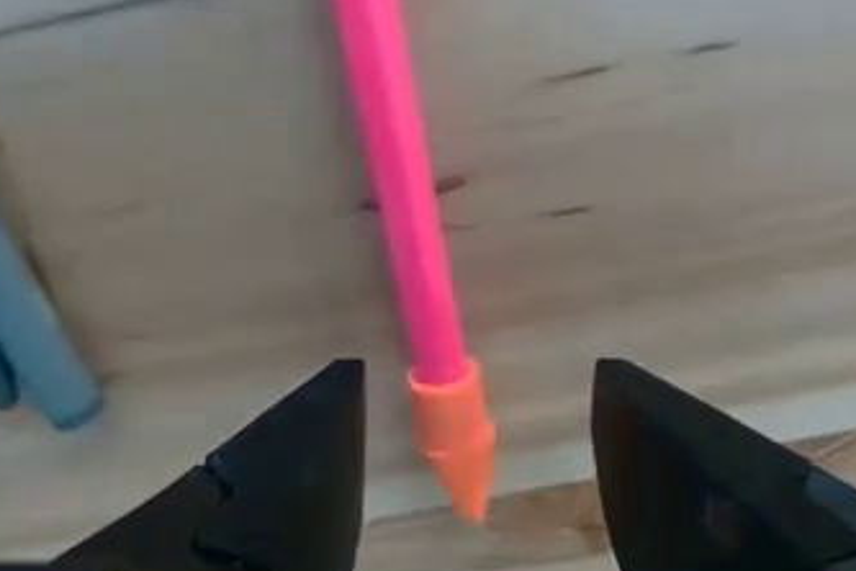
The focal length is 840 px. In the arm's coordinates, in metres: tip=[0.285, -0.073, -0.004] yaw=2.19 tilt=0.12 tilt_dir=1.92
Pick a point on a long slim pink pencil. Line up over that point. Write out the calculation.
Long slim pink pencil: pixel (448, 387)
Spot straight below the gripper: (486, 379)
Gap right in the picture: about -0.005 m
Gap up in the picture: about 0.000 m
Picture right, in the arm's axes = (cos(yaw), sin(yaw)) = (cos(2.19), sin(2.19)) = (-0.580, 0.814)
Picture up, in the arm's axes = (-sin(yaw), cos(yaw)) = (-0.814, -0.580)
Move = gap right * picture right + gap up * picture up = -0.005 * (-0.580, 0.814) + 0.000 * (-0.814, -0.580) = (0.003, -0.004) m
Target = tip + move = (0.285, -0.073) + (0.003, -0.004) = (0.288, -0.077) m
Distance to move = sqrt(0.003^2 + (-0.004)^2) = 0.005 m
Lined up already (within 0.02 m)? 0.005 < 0.02, so yes
